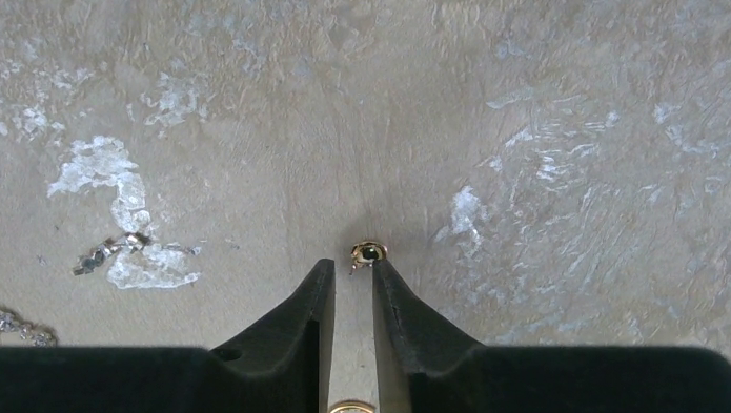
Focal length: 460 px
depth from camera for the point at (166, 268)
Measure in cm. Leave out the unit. 16.1
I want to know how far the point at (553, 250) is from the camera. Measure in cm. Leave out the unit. 15.8
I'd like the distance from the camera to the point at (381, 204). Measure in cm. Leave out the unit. 15.4
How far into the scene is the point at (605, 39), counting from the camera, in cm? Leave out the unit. 13.9
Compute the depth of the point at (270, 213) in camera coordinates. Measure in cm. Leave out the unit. 15.5
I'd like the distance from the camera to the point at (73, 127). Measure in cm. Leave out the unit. 14.8
